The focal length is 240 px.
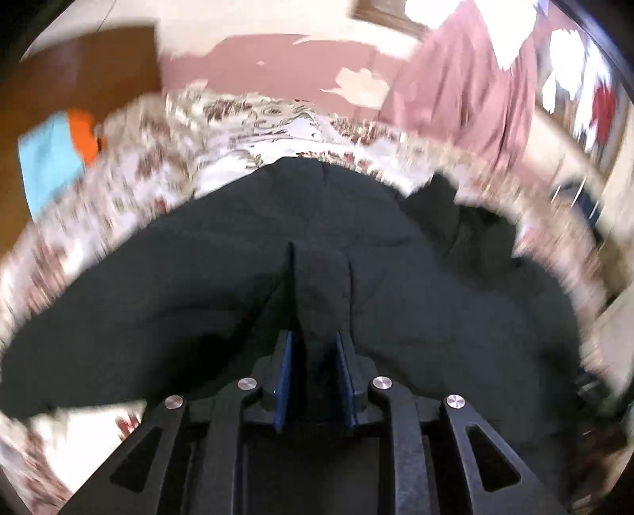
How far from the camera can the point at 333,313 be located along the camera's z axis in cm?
14.9

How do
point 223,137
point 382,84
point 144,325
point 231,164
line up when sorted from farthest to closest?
1. point 382,84
2. point 223,137
3. point 231,164
4. point 144,325

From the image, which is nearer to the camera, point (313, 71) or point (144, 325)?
point (144, 325)

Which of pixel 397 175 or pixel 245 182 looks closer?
pixel 245 182

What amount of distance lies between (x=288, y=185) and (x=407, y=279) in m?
0.132

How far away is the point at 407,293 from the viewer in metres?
0.168

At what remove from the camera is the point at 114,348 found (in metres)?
0.115

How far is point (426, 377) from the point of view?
0.133 meters

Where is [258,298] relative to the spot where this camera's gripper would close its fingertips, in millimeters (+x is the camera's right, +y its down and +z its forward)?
(-37, -19, 31)

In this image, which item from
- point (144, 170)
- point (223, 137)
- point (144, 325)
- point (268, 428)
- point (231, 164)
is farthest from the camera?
point (223, 137)

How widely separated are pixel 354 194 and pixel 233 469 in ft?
0.724

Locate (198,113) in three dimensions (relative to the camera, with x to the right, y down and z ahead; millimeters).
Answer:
(-390, -545, 620)

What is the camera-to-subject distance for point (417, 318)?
156 mm

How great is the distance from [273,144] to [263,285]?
0.323m

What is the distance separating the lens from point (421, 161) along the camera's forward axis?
59.8cm

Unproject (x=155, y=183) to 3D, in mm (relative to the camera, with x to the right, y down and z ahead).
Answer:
(-312, -182, 383)

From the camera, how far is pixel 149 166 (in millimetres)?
433

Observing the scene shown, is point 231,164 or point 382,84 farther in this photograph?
point 382,84

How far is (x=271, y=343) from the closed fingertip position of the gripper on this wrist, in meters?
0.029

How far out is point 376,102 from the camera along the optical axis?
0.791 m

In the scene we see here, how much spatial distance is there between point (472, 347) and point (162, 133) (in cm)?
87.4

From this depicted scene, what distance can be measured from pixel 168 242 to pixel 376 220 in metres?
0.178

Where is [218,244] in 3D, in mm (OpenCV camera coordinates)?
(-74, -25, 180)

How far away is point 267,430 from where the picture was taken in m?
0.063

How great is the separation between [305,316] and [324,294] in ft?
0.069

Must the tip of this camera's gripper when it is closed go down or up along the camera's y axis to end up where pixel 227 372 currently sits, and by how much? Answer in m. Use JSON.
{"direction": "down", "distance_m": 0.023}

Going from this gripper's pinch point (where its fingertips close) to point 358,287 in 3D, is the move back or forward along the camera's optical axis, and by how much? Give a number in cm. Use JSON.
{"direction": "forward", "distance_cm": 3.4}
